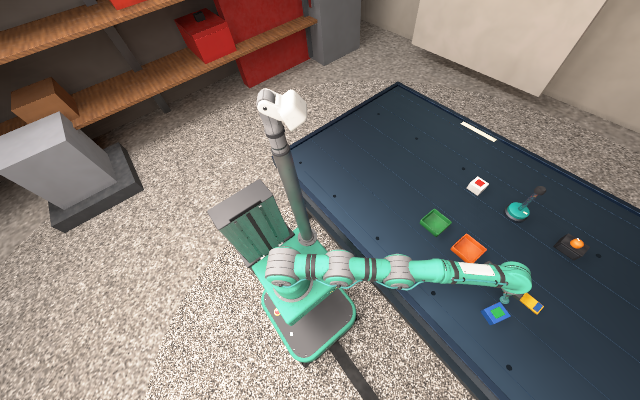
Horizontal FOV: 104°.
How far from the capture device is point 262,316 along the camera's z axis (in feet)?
6.205

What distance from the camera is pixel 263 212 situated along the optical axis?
0.913 m

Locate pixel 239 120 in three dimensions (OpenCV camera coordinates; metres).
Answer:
(-1.026, -1.014, 3.215)

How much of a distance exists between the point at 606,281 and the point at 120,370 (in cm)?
287.0

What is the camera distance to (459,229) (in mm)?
1290

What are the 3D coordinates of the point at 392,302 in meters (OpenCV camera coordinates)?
(0.439, 0.621, 1.527)

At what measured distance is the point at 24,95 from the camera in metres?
2.363

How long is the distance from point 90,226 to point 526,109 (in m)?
4.794

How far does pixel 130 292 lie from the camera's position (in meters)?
2.091

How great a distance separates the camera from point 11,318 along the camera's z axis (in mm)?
2064

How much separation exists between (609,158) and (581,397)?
8.440ft

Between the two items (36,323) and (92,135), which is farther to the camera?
(92,135)

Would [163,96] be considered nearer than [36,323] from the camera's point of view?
No

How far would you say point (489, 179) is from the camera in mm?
1440

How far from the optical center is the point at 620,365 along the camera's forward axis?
36.86 inches

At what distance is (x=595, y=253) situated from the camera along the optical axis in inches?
45.81

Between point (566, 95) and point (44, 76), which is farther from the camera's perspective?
point (566, 95)

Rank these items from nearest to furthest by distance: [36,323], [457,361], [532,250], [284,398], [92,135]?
[457,361]
[532,250]
[284,398]
[36,323]
[92,135]

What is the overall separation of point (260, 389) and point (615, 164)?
3.561m

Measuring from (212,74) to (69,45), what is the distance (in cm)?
145.9

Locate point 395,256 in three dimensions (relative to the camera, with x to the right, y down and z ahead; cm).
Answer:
(25.4, 19.0, 84.8)

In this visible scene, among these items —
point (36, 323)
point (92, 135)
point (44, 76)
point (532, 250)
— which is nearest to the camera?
point (532, 250)

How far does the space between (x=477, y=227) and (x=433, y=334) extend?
579 mm
